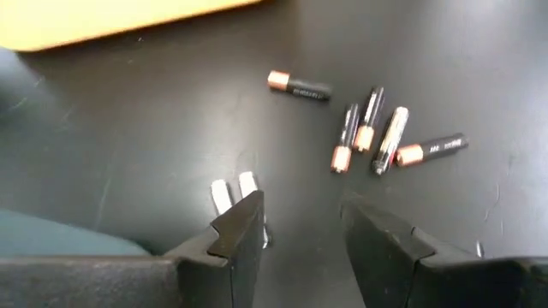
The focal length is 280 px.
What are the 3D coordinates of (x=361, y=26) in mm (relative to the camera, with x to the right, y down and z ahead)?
(62, -96, 200)

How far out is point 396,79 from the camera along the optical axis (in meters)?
0.19

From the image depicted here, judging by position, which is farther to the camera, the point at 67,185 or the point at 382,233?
the point at 67,185

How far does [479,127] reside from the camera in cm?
17.8

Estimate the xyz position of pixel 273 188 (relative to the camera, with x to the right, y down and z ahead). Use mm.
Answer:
(-2, 20, 174)

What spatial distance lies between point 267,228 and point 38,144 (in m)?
0.17

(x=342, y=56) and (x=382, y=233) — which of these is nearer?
(x=382, y=233)

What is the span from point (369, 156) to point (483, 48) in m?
0.12

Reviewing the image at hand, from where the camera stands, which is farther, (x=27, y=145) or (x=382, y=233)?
(x=27, y=145)

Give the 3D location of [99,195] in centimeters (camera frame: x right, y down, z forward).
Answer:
(-11.5, 2.5, 17.8)

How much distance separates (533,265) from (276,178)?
145mm

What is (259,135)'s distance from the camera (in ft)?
0.60

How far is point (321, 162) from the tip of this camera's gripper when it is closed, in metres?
0.07

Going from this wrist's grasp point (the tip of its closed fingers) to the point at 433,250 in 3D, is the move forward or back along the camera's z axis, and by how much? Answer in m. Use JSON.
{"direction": "back", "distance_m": 0.048}

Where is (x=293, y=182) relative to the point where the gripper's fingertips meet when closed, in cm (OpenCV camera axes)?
(0.0, -0.3, 6.5)

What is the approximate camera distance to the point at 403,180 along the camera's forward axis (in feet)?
0.56

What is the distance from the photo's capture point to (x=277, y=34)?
0.662ft

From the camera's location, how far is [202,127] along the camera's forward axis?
0.612 ft

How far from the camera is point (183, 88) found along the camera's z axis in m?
0.19

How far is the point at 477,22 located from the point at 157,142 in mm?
241

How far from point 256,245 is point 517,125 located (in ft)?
0.63

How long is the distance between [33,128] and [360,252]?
229 mm

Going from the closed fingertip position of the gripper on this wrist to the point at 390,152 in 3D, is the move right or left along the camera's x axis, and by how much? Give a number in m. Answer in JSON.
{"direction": "right", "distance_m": 0.059}

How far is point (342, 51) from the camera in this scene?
196 millimetres

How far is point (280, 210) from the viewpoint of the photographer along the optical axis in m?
0.17
